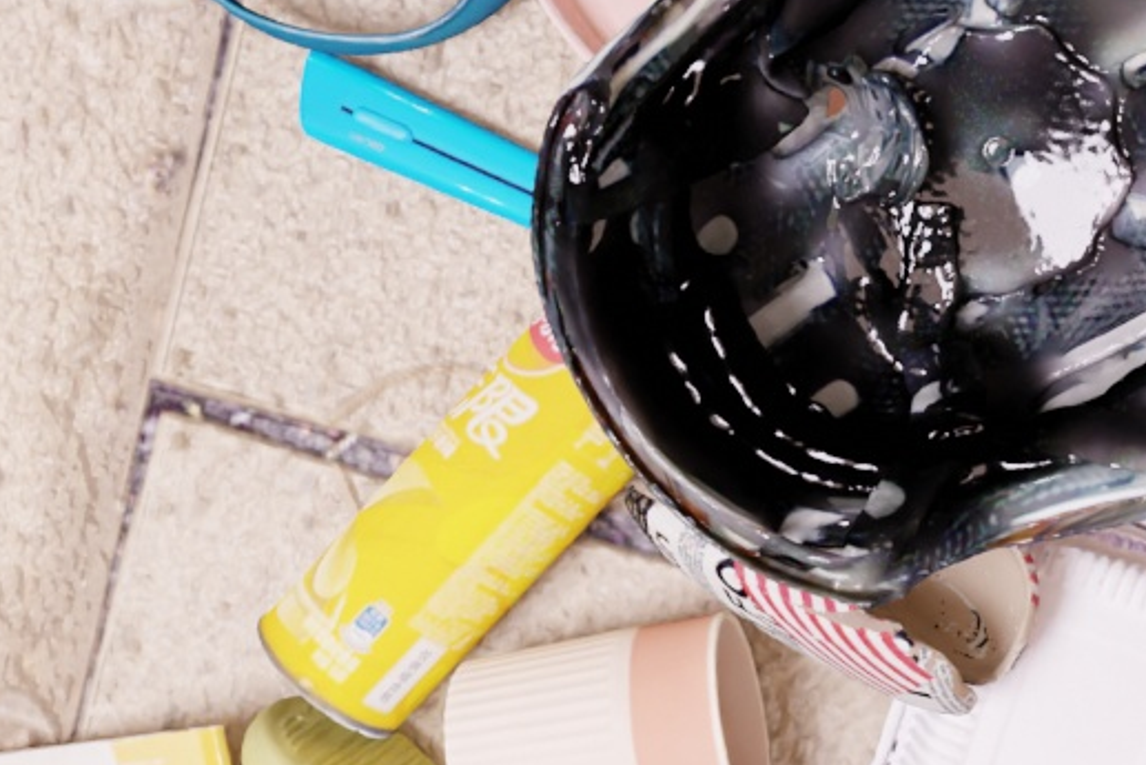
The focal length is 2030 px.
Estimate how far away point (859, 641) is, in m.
0.710
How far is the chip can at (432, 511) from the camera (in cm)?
78.1
